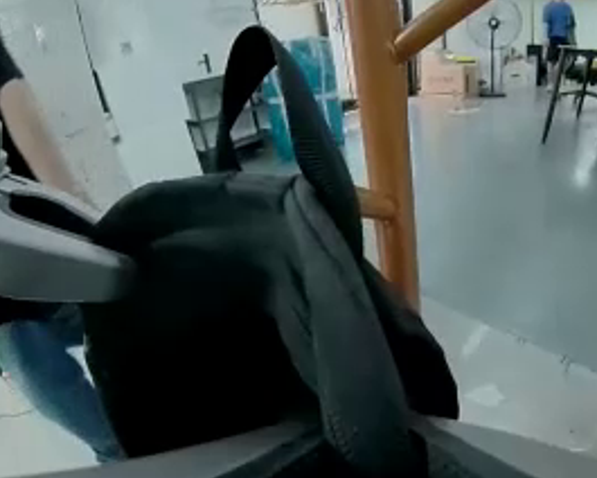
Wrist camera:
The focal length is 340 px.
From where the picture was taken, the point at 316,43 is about 2.3 metres away.
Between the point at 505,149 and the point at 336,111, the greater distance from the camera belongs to the point at 336,111.
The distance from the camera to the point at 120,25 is 2.1 metres.
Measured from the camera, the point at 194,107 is 2.7 metres away.
